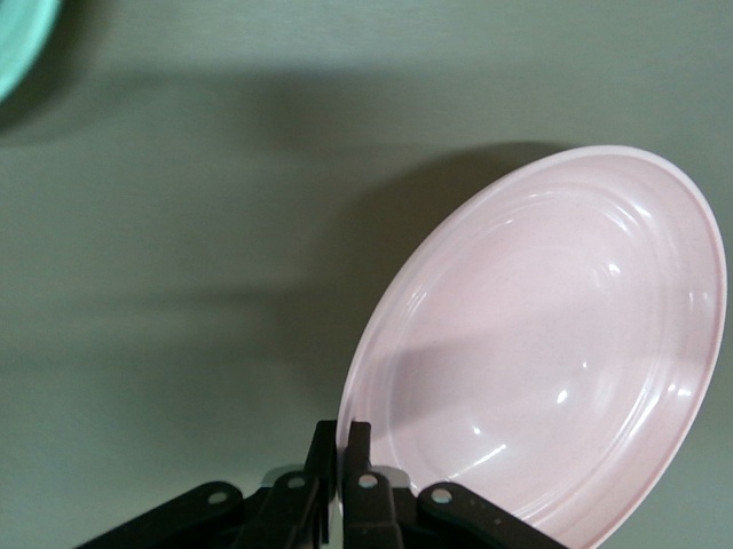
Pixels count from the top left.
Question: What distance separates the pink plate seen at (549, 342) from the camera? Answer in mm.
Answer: 209 mm.

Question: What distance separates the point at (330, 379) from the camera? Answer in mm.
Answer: 250 mm.

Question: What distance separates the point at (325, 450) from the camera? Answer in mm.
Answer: 139 mm.

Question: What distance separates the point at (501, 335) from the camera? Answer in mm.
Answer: 200 mm.

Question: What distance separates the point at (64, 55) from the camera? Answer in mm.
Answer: 171 mm.

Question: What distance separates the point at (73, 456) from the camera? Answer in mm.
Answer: 263 mm.

